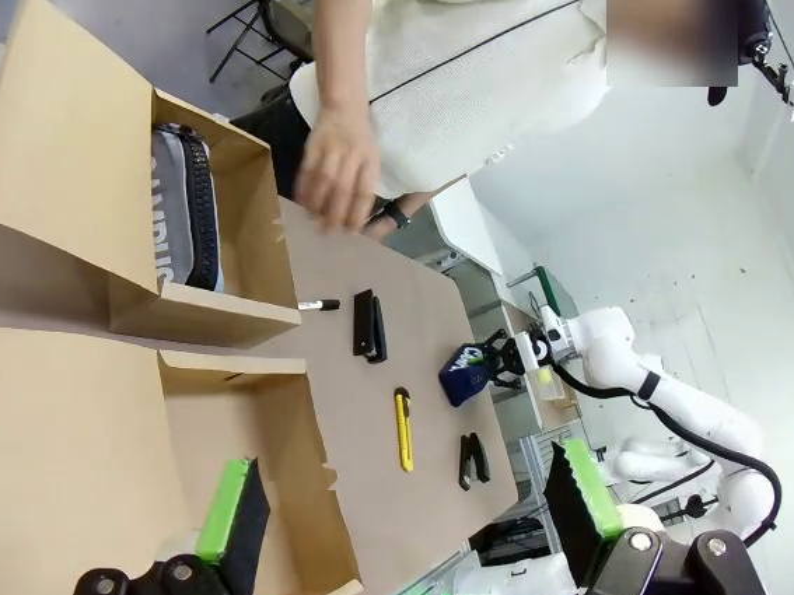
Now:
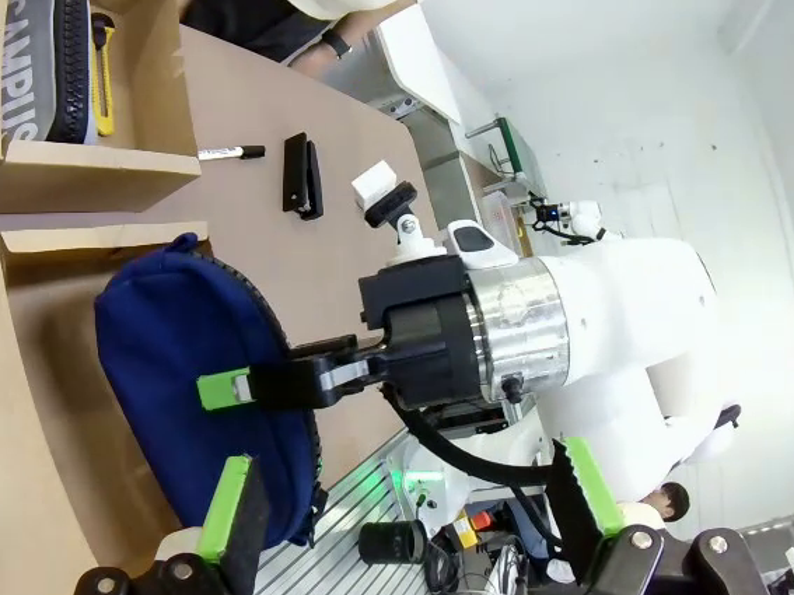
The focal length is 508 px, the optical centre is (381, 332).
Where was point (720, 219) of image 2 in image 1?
[753, 342]
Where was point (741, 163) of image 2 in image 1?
[769, 283]
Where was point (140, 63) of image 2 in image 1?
[243, 225]
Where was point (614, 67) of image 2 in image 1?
[643, 206]
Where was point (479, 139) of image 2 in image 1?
[520, 287]
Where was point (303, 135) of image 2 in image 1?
[369, 291]
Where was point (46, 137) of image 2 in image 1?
[186, 282]
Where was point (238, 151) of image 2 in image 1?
[319, 304]
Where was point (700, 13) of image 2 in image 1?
[720, 140]
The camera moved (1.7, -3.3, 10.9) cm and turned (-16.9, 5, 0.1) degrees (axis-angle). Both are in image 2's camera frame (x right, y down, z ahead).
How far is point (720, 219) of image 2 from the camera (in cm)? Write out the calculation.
In image 1: (753, 342)
Lens distortion: too large to triangulate
Depth: about 290.7 cm
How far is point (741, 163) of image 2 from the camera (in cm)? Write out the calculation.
In image 1: (769, 283)
Lens distortion: too large to triangulate
Depth: about 277.8 cm
